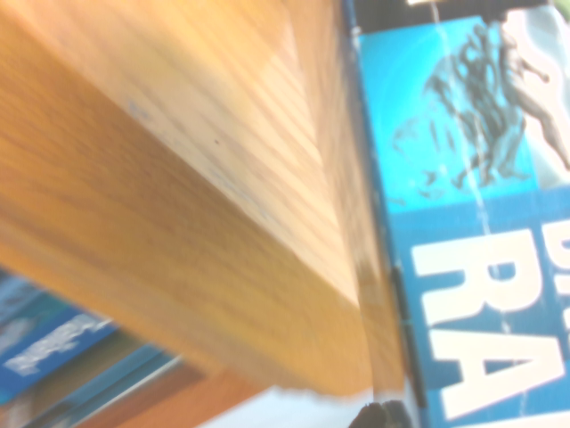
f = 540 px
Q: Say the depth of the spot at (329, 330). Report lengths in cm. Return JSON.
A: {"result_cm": 27.6}
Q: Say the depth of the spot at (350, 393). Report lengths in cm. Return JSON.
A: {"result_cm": 31.9}
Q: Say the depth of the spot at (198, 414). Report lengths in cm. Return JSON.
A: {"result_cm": 33.1}
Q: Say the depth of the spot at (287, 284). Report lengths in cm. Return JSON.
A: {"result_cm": 24.1}
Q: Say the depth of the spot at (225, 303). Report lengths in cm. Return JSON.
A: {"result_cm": 23.5}
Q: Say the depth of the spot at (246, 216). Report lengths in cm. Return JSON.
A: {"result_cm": 21.2}
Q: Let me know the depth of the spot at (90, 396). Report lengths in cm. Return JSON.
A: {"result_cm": 36.0}
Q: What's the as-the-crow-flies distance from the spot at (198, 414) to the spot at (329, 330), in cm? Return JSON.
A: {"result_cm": 11.2}
